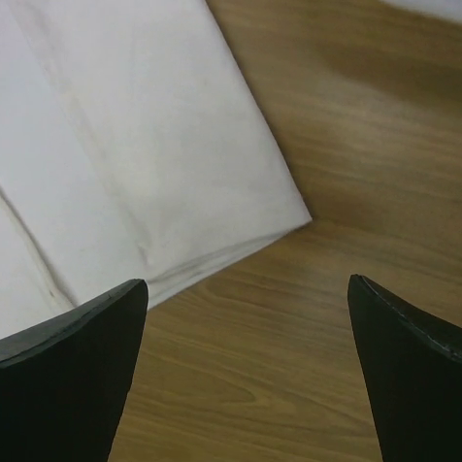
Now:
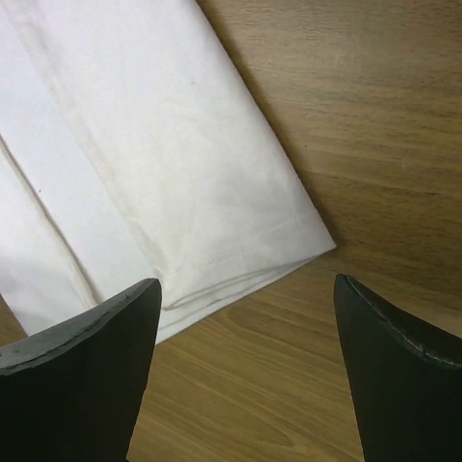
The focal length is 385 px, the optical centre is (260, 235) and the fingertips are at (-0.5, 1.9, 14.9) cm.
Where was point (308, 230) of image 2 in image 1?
[290, 208]
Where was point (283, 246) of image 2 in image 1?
[267, 221]
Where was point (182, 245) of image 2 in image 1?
[171, 223]
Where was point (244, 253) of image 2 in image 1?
[231, 229]
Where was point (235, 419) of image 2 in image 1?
[199, 386]
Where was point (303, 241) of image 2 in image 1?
[285, 217]
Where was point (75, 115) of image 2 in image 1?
[69, 96]
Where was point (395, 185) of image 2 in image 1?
[370, 177]
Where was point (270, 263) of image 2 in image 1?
[253, 236]
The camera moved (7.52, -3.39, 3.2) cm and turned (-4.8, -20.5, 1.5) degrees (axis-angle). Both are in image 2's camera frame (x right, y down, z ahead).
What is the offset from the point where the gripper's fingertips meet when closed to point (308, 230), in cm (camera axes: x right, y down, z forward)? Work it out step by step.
In image 1: (290, 208)
Lens distortion: small
Without the rotation = (290, 208) rotated by (4.8, 20.5, -1.5) degrees = (439, 168)
Parallax in x = 439 - 308 = 131 px
Pixels from centre = 439 - 260 = 179 px
Depth = (focal length × move right - pixels from centre × move ahead) / parallax = (385 × 7.52 - 179 × 3.2) / 131 = (2895.2 - 572.8) / 131 = 2322.4 / 131 = 17.7 cm
Right of the camera = (x - centre x) × depth / focal length = (308 - 260) × 17.7 / 385 = 2.2 cm
Down from the camera = (y - centre y) × depth / focal length = (230 - 235) × 17.7 / 385 = -0.2 cm
From the fingertips = (right, down, depth) - fingertips = (2.2, -0.2, 17.7) - (-0.5, 1.9, 14.9) = (2.7, -2.1, 2.8) cm
Is that point where the fingertips would close? no
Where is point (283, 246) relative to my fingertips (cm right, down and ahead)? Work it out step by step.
In image 1: (267, 221)
Lens distortion: small
Without the rotation = (267, 221) rotated by (4.8, 20.5, -1.5) degrees = (412, 184)
Parallax in x = 412 - 283 = 129 px
Pixels from centre = 412 - 260 = 152 px
Depth = (focal length × move right - pixels from centre × move ahead) / parallax = (385 × 7.52 - 152 × 3.2) / 129 = (2895.2 - 486.4) / 129 = 2408.8 / 129 = 18.7 cm
Right of the camera = (x - centre x) × depth / focal length = (283 - 260) × 18.7 / 385 = 1.1 cm
Down from the camera = (y - centre y) × depth / focal length = (246 - 235) × 18.7 / 385 = 0.5 cm
From the fingertips = (right, down, depth) - fingertips = (1.1, 0.5, 18.7) - (-0.5, 1.9, 14.9) = (1.6, -1.4, 3.8) cm
Is that point where the fingertips would close? no
